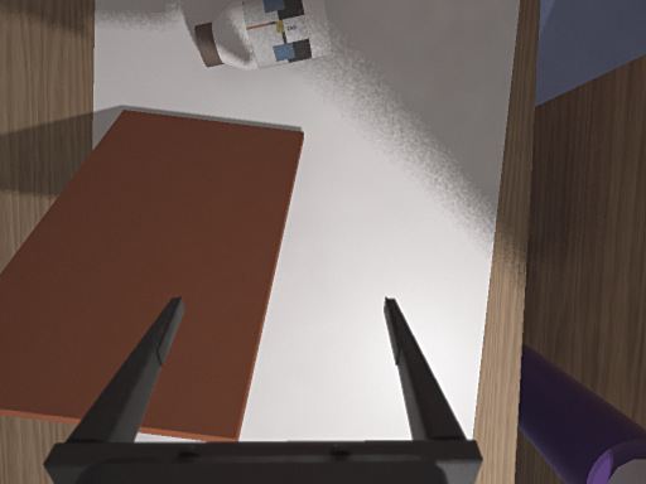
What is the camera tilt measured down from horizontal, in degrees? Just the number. 85
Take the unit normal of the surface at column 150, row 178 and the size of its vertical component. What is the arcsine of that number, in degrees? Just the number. 44
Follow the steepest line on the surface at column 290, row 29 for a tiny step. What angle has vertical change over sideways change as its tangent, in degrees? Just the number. 26
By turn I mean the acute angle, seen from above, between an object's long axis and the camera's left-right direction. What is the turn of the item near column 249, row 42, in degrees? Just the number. 11
